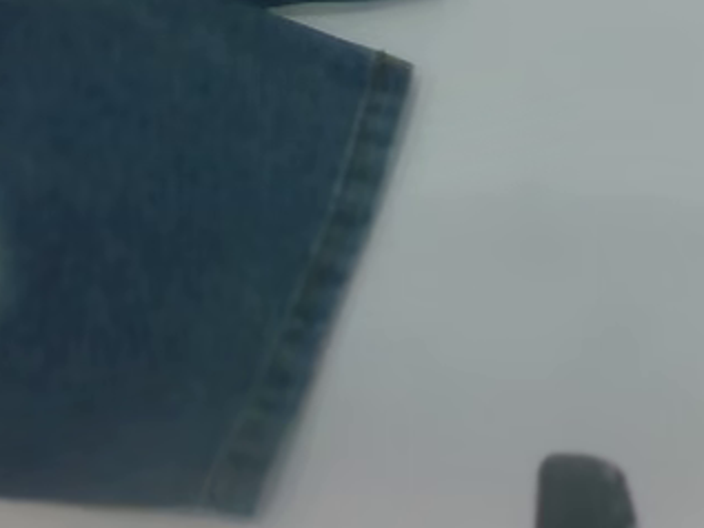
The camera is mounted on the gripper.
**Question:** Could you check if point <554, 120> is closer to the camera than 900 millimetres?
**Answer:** Yes

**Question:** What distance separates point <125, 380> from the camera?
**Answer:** 480 millimetres, roughly.

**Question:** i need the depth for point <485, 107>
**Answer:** Estimated at 514 millimetres.

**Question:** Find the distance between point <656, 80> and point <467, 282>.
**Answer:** Estimated: 111 millimetres.

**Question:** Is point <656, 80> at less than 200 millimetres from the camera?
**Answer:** No

